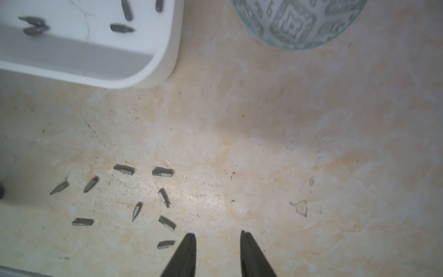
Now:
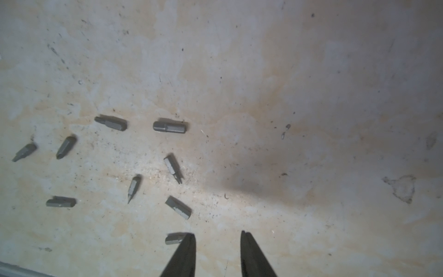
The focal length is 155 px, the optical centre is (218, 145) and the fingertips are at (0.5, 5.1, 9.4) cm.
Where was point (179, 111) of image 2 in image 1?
[168, 163]
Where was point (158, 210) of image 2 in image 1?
[152, 226]
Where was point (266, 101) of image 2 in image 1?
[220, 159]
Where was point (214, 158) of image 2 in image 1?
[190, 191]
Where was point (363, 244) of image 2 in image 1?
[283, 243]
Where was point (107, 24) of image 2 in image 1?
[125, 113]
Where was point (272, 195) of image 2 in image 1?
[227, 213]
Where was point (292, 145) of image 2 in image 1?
[236, 183]
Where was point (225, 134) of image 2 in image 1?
[196, 177]
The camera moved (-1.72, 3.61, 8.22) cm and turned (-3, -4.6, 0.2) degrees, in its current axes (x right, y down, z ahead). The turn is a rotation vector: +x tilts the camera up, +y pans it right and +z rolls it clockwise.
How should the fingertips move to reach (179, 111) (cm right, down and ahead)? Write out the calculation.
Same point in image 1: (168, 163)
Lens distortion: small, but non-square pixels can throw off triangulation
Depth by eye ≈ 12.2 cm
Right of the camera ≈ -3.1 cm
Down from the camera ≈ -2.4 cm
From the fingertips = (right, down, depth) − fingertips = (-3.1, -2.4, 12.2) − (0.5, 5.1, 9.4) = (-3.6, -7.5, 2.8) cm
Between the fingers? no
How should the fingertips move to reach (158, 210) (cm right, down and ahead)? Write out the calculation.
Same point in image 1: (152, 226)
Lens distortion: small
With the camera's turn undone = (152, 226) rotated by (3, 4.6, -0.2) degrees = (168, 214)
Disparity in x = 168 − 158 = 10 px
Pixels from centre = 168 − 218 = -50 px
Depth = (focal length × move right − pixels from centre × move ahead) ÷ disparity = (155 × (-1.72) − (-50) × 8.22) ÷ 10 = (-266.6 − (-411)) ÷ 10 = 144.4 ÷ 10 = 14.4 cm
Right of the camera ≈ -5.6 cm
Down from the camera ≈ 5.7 cm
From the fingertips = (right, down, depth) − fingertips = (-5.6, 5.7, 14.4) − (0.5, 5.1, 9.4) = (-6.1, 0.6, 5.0) cm
Between the fingers? no
